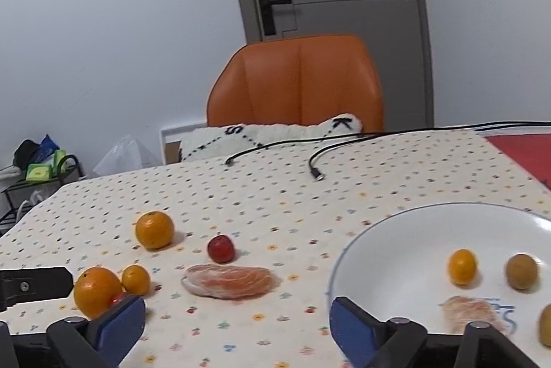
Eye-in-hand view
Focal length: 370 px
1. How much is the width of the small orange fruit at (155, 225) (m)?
0.040
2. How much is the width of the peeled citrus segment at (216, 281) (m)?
0.025
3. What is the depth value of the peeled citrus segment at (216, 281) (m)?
0.273
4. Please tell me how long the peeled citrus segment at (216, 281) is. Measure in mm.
74
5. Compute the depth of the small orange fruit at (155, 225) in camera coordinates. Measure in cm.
35.6
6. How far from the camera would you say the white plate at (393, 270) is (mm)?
247
